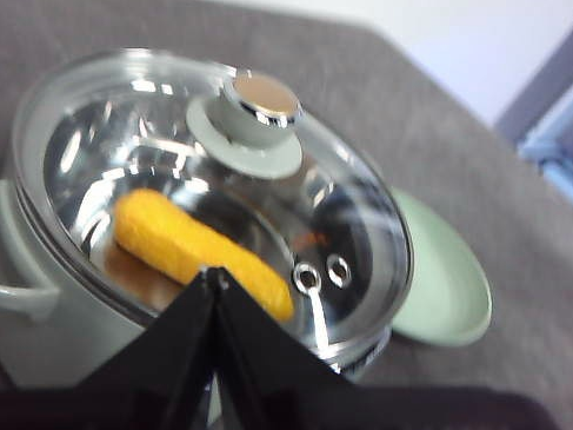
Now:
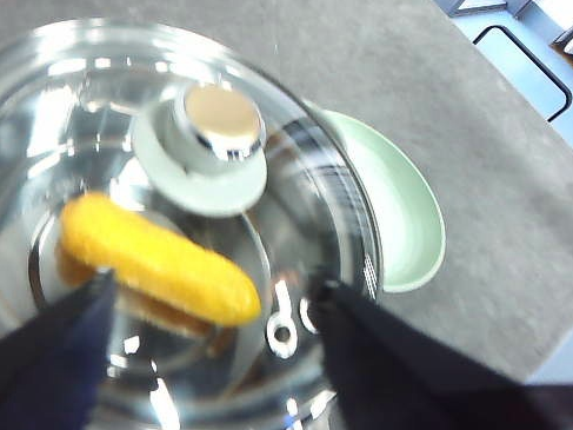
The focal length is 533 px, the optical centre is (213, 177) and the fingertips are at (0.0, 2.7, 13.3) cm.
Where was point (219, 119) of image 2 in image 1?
[263, 99]
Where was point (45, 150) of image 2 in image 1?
[111, 163]
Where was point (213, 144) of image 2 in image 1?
[257, 111]
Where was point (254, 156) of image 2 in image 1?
[292, 134]
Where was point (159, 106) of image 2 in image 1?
[211, 99]
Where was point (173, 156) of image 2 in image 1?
[221, 129]
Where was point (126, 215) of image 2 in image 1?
[173, 208]
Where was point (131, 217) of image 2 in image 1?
[177, 211]
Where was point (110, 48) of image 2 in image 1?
[173, 76]
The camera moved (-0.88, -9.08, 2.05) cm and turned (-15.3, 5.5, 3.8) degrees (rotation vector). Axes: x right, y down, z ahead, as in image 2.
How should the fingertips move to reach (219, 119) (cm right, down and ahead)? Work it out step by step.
Same point in image 1: (263, 99)
Lens distortion: small
Corrected for the turn = (263, 99) rotated by (15.3, -5.5, -3.8) degrees = (203, -57)
Parallax in y = -57 - 119 = -176 px
Pixels from centre = -57 - 177 = -234 px
Depth = (focal length * move down - pixels from centre * move ahead) / parallax = (533 * (-9.08) - (-234) * 2.05) / (-176) = (-4839.64 - (-479.7)) / (-176) = -4359.94 / (-176) = 24.8 cm
Right of the camera = (x - centre x) * depth / focal length = (219 - 213) * 24.8 / 533 = 0.3 cm
Down from the camera = (y - centre y) * depth / focal length = (119 - 177) * 24.8 / 533 = -2.7 cm
From the fingertips = (right, down, depth) - fingertips = (0.3, -2.7, 24.8) - (0.0, 2.7, 13.3) = (0.3, -5.4, 11.5) cm
Would the fingertips close on that exact spot? no
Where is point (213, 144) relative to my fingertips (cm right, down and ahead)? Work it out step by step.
Same point in image 1: (257, 111)
Lens distortion: small
Corrected for the turn = (257, 111) rotated by (15.3, -5.5, -3.8) degrees = (197, -43)
Parallax in y = -43 - 144 = -187 px
Pixels from centre = -43 - 177 = -220 px
Depth = (focal length * move down - pixels from centre * move ahead) / parallax = (533 * (-9.08) - (-220) * 2.05) / (-187) = (-4839.64 - (-451)) / (-187) = -4388.64 / (-187) = 23.5 cm
Right of the camera = (x - centre x) * depth / focal length = (213 - 213) * 23.5 / 533 = 0.0 cm
Down from the camera = (y - centre y) * depth / focal length = (144 - 177) * 23.5 / 533 = -1.5 cm
From the fingertips = (right, down, depth) - fingertips = (0.0, -1.5, 23.5) - (0.0, 2.7, 13.3) = (0.0, -4.2, 10.2) cm
Would the fingertips close on that exact spot? no
